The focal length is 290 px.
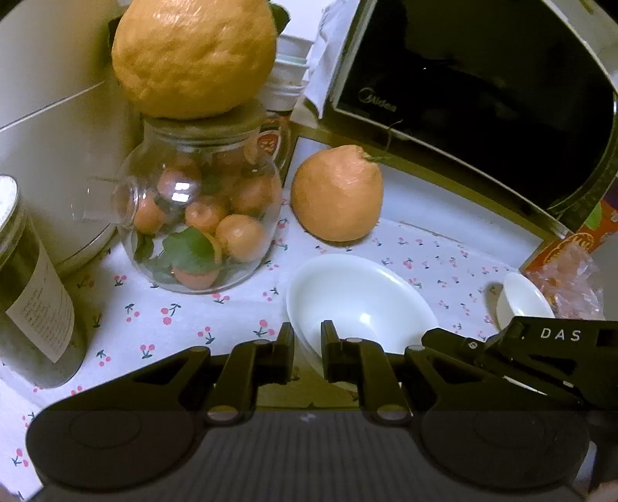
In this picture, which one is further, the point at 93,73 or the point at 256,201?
the point at 256,201

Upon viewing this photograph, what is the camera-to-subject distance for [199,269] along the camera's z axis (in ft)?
0.641

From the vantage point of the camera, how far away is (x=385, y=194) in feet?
1.235

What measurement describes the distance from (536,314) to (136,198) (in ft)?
1.547

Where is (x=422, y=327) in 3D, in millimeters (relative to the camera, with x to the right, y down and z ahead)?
(85, 48, 197)

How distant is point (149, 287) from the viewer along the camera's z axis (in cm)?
20.4

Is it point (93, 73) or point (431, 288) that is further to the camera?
point (431, 288)

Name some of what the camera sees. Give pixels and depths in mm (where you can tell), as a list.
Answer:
- glossy white bowl (363, 297): 229 mm
- clear glass jar (201, 216)

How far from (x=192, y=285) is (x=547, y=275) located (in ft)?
2.428

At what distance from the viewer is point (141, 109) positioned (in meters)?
0.123

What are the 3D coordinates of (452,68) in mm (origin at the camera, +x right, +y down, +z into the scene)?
(142, -189, 207)

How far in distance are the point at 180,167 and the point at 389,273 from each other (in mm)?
174

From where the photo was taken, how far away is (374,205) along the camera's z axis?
0.274 metres

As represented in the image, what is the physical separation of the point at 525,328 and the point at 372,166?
20.1 centimetres

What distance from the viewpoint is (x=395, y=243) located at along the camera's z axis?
34.6cm

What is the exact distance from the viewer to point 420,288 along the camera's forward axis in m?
0.304

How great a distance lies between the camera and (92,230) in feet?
0.579

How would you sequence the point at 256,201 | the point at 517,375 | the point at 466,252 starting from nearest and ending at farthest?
1. the point at 517,375
2. the point at 256,201
3. the point at 466,252
